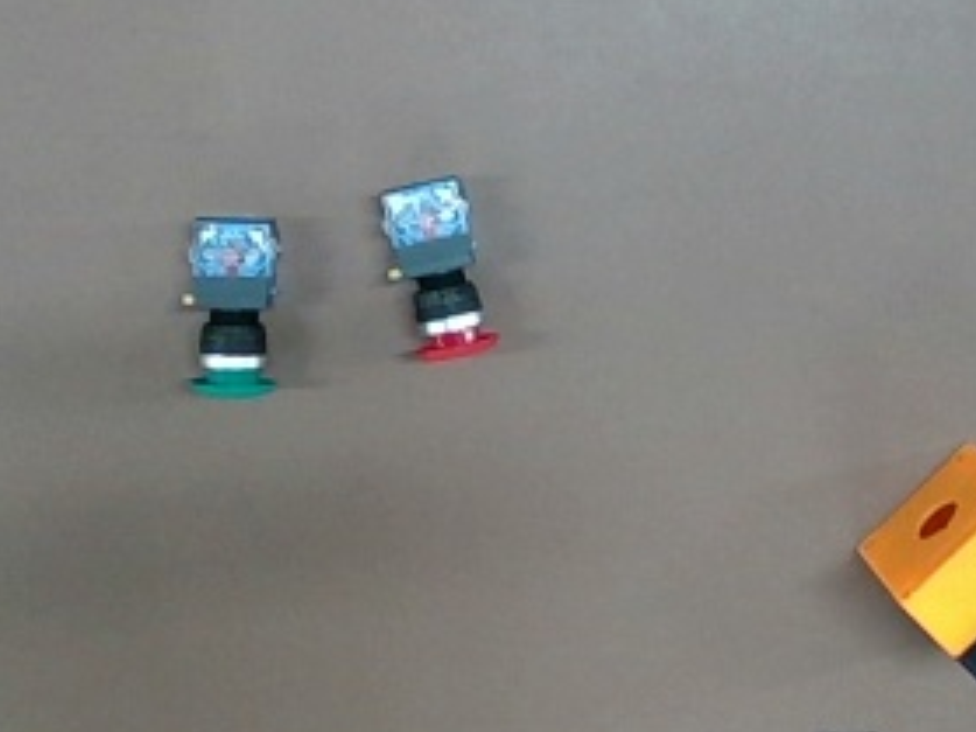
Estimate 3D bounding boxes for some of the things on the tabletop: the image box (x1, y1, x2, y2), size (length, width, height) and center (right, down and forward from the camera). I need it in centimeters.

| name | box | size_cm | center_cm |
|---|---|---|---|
| small toy robot | [182, 217, 280, 399] | [7.7, 3.7, 2.9] | [-11.0, -2.8, 59.9] |
| small toy robot | [378, 175, 497, 364] | [7.7, 3.7, 2.9] | [-2.1, -4.3, 59.5] |

